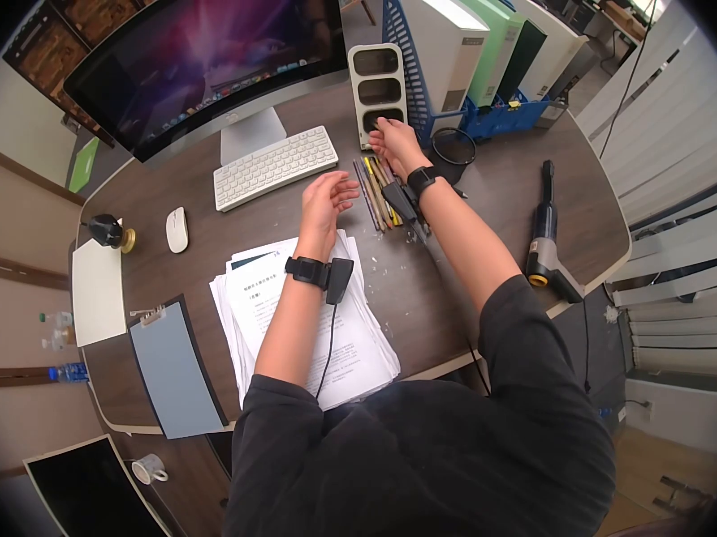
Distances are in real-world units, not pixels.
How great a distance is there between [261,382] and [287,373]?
0.04 meters

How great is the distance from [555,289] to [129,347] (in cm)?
102.2

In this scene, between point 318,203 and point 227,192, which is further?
point 227,192

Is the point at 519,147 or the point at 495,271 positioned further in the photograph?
the point at 519,147

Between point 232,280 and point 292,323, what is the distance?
17.9 cm

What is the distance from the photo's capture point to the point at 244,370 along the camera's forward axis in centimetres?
46.3

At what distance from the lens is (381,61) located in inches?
19.44

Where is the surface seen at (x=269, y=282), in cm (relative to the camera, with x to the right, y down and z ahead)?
(-16.2, 2.5, 48.3)

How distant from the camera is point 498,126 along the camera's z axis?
1.744 feet

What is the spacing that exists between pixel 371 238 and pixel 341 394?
0.30m

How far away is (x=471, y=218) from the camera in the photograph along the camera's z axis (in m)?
0.35

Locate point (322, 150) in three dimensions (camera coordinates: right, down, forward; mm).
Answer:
(-77, -253, 548)

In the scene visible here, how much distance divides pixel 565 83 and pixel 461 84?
0.33 m

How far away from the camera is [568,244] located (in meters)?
0.52

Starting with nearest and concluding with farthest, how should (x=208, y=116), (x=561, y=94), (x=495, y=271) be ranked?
1. (x=495, y=271)
2. (x=561, y=94)
3. (x=208, y=116)

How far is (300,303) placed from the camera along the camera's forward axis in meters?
0.39

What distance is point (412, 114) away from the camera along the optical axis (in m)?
0.52

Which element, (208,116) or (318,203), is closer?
(318,203)

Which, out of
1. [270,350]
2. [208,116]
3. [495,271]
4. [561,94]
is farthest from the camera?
[208,116]

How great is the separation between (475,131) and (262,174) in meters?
0.48

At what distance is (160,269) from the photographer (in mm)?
539

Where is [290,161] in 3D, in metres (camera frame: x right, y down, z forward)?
(-0.145, -0.231, 0.547)

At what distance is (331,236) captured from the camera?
0.42 metres
